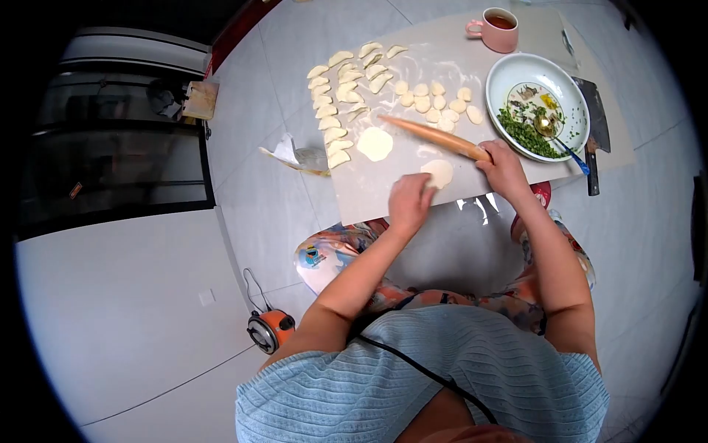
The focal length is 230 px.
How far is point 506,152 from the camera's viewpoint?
321 mm

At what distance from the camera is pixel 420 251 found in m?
0.869

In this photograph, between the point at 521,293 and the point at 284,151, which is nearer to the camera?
the point at 521,293

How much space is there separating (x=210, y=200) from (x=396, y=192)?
150.6cm

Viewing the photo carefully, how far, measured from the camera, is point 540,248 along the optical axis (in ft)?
0.899

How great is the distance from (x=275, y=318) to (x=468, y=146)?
1.202 m

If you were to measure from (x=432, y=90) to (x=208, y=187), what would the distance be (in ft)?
5.392

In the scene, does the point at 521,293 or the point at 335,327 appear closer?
the point at 335,327

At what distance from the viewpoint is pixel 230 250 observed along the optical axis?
1413 mm

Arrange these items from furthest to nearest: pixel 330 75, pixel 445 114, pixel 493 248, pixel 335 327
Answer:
pixel 493 248 > pixel 330 75 > pixel 445 114 > pixel 335 327

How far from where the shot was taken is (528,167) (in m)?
0.358

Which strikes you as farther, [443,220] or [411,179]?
[443,220]

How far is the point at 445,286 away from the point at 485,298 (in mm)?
344

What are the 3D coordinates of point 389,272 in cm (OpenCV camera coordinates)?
(11.2, 18.8, 95.3)

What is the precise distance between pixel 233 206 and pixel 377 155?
1.241 m

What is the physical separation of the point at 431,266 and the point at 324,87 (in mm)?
712

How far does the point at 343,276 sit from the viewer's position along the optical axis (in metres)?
0.408

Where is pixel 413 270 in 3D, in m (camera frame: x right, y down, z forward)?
(0.201, 0.165, 0.882)

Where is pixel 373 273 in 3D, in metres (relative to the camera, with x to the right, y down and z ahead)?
(0.019, 0.080, 0.403)

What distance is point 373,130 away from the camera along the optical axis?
51.0cm

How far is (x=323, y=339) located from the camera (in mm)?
310

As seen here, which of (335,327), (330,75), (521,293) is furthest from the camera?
(330,75)

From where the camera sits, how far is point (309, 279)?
48.4cm
